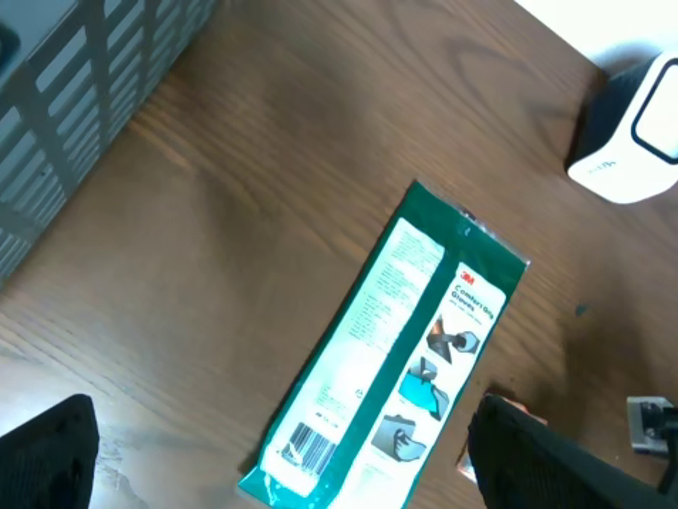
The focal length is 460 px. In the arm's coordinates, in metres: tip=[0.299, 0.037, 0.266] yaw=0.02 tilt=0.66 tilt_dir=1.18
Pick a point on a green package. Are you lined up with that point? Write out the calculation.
Green package: pixel (404, 357)
Spot straight below the gripper: (176, 348)
Offset right in the image ≈ 0.187 m
Offset up in the image ≈ -0.008 m
Image right, in the arm's axes = (cos(yaw), sin(yaw)) = (cos(0.02), sin(0.02)) = (1.000, 0.020)
Image up, in the arm's axes = (-sin(yaw), cos(yaw)) = (-0.020, 1.000)
Move = offset right * image right + offset up * image up = 0.187 * (1.000, 0.020) + (-0.008) * (-0.020, 1.000) = (0.187, -0.004) m
Target = tip + move = (0.299, 0.037) + (0.187, -0.004) = (0.486, 0.033) m
Length of the move = sqrt(0.187^2 + (-0.004)^2) = 0.187 m
Lined up (within 0.02 m)? 0.187 >= 0.02, so no
